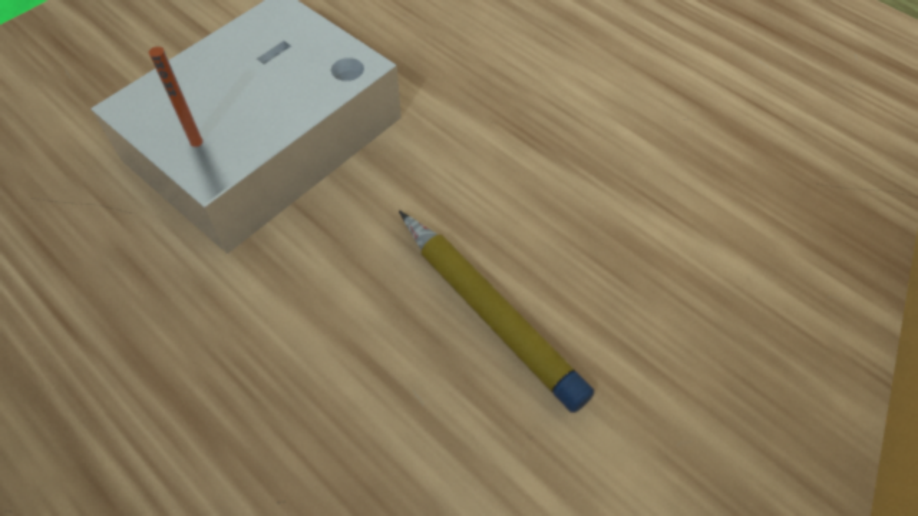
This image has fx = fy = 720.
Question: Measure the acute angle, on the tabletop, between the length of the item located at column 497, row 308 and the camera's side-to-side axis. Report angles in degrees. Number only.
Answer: 50

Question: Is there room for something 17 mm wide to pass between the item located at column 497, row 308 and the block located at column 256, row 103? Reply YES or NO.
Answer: YES

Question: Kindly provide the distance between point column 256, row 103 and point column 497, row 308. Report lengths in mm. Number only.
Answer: 119

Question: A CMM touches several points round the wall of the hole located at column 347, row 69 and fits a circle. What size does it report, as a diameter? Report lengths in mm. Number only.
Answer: 13

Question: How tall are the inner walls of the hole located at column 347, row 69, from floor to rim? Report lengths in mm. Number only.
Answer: 7

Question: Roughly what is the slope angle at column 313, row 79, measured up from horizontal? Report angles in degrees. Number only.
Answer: 0

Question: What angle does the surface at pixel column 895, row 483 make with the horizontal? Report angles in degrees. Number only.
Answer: 90

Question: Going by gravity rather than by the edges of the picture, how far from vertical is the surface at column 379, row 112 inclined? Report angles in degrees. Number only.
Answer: 0

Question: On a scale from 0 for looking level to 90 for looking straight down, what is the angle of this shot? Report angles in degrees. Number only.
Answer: 57

